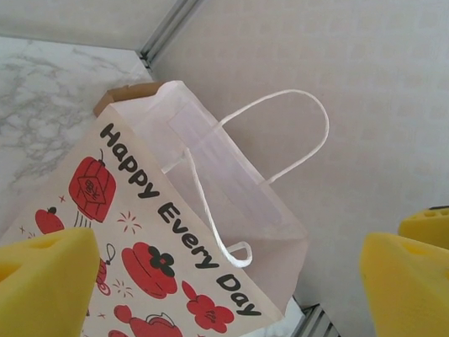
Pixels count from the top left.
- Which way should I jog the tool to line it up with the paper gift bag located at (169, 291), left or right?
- Left.
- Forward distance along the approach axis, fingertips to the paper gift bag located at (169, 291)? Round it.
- 0.11 m.
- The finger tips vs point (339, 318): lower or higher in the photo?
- Higher.
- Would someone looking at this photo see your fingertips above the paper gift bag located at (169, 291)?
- Yes.
